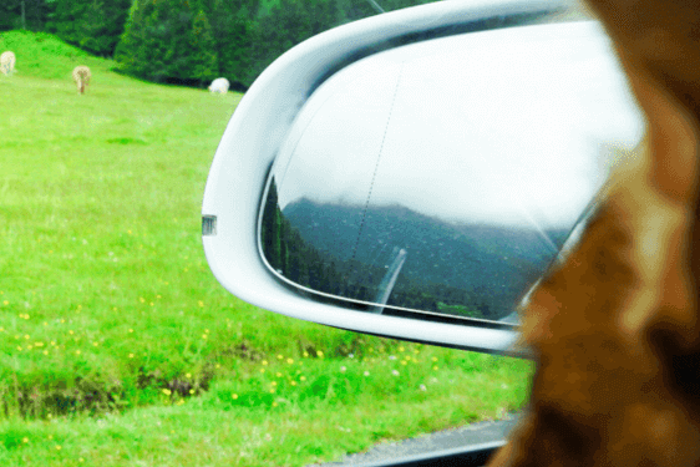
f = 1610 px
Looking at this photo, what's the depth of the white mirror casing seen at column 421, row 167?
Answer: 25.9 in.
